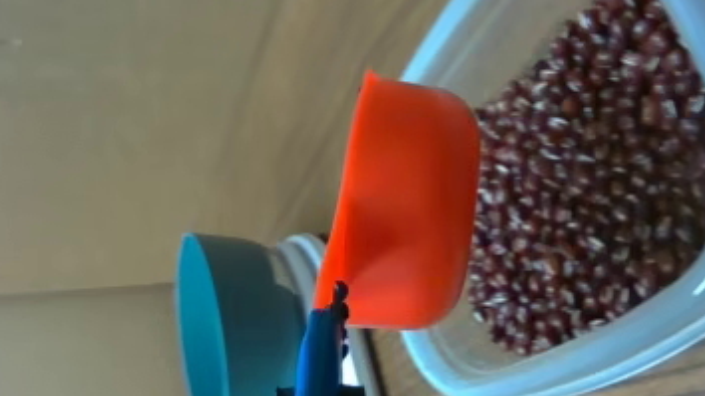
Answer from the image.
- Judging by depth only, is point (x=46, y=32) nearer to the viewer than point (x=435, y=309)? (Y/N)
- N
- Need the closer of point (x=417, y=271) and point (x=218, y=42) to the camera.
- point (x=417, y=271)
- From the viewpoint of this shot, is point (x=590, y=229) under 10 in away? (Y/N)
- Y
- I want to know how far point (x=4, y=331) is from point (x=218, y=42).
- 31.5 in
